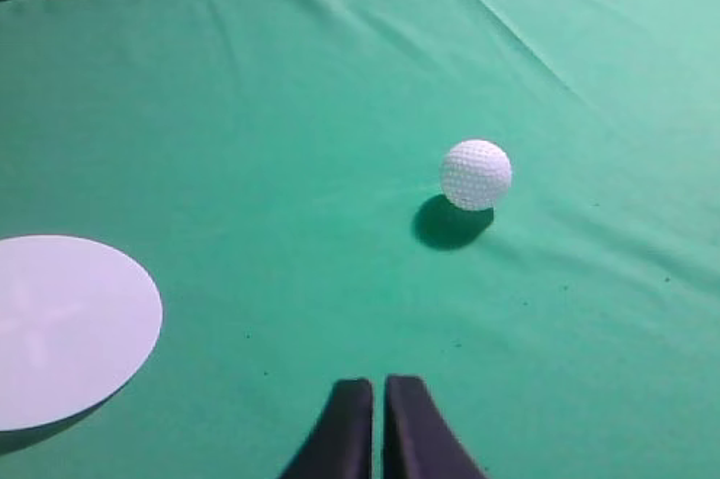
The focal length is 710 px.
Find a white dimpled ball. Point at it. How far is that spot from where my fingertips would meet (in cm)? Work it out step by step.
Where the fingertips would meet: at (382, 432), depth ≈ 12.0 cm
White dimpled ball: at (476, 173), depth ≈ 38.1 cm
Ahead = object depth - fingertip depth = 38.1 - 12.0 = 26.1 cm
Right of the fingertips ≈ 5.6 cm
Down from the fingertips ≈ -7.0 cm
Distance = √(ahead² + right² + down²) = √(26.1² + 5.6² + (-7.0)²) = 27.6 cm
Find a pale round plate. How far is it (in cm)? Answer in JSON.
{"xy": [28, 330], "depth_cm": 33.3}
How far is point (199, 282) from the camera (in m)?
0.367
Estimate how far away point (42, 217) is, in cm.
40.4
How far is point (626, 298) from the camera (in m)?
0.360
